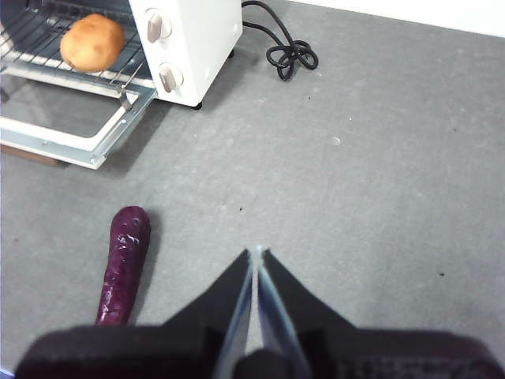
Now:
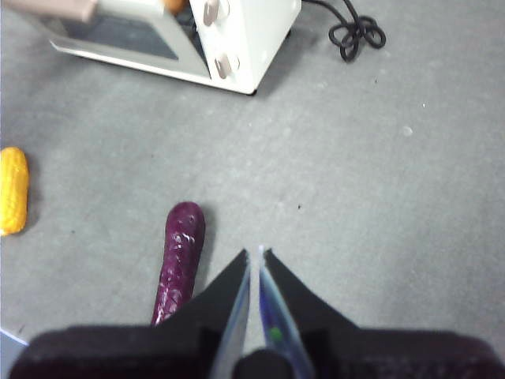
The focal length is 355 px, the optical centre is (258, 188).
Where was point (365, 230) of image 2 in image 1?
[300, 227]
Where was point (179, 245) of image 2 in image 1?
[123, 246]
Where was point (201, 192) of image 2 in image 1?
[147, 198]
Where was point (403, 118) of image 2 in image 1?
[333, 130]
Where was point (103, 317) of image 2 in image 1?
[47, 320]
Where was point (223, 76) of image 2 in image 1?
[168, 90]
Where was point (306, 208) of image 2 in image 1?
[247, 210]
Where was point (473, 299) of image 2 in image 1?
[392, 283]
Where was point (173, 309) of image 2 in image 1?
[117, 307]
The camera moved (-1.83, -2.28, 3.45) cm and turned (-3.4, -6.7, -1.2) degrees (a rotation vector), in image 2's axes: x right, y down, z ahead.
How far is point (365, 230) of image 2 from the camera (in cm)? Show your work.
Match in image 1: (300, 227)
Lens distortion: small
Without the rotation = (300, 227) rotated by (3.4, 6.7, 1.2) degrees = (342, 208)
Disparity in x = 342 − 365 = -23 px
Pixels from centre = 342 − 258 = 84 px
Depth = (focal length × move right − pixels from centre × move ahead) ÷ disparity = (355 × (-1.83) − 84 × 3.45) ÷ (-23) = (-649.65 − 289.8) ÷ (-23) = -939.45 ÷ (-23) = 40.8 cm
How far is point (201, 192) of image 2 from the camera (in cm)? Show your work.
Match in image 1: (147, 198)
Lens distortion: small
Without the rotation = (147, 198) rotated by (3.4, 6.7, 1.2) degrees = (191, 175)
Disparity in y = 175 − 192 = -17 px
Pixels from centre = 175 − 188 = -13 px
Depth = (focal length × move down − pixels from centre × move ahead) ÷ disparity = (355 × (-2.28) − (-13) × 3.45) ÷ (-17) = (-809.4 − (-44.85)) ÷ (-17) = -764.55 ÷ (-17) = 45.0 cm
